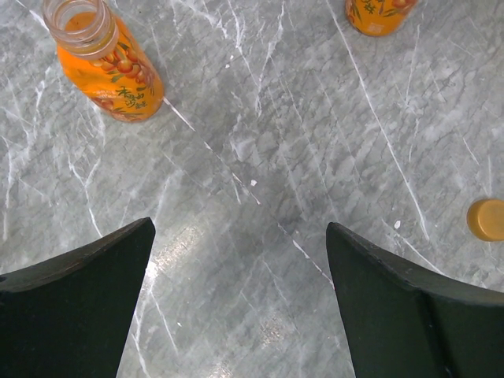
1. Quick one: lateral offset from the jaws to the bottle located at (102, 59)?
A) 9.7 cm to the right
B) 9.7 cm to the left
B)
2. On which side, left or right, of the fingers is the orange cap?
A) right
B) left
A)
